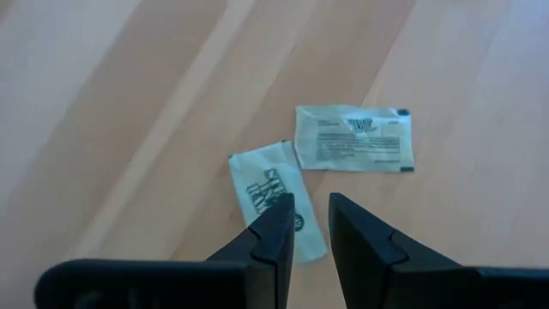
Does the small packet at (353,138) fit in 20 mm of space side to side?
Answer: Nope
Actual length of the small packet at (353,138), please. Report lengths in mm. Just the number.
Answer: 60
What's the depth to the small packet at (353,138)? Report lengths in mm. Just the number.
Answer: 144
